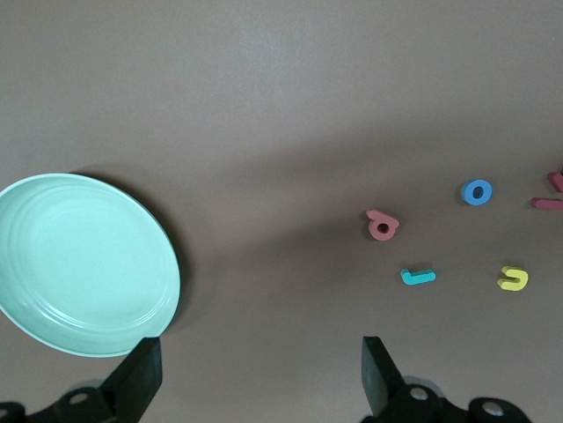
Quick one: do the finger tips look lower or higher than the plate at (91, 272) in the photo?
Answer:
Lower.
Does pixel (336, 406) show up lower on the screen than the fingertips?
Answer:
Yes.
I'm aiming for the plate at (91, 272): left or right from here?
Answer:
Left.
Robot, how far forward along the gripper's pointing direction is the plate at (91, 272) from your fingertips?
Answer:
7.3 in.
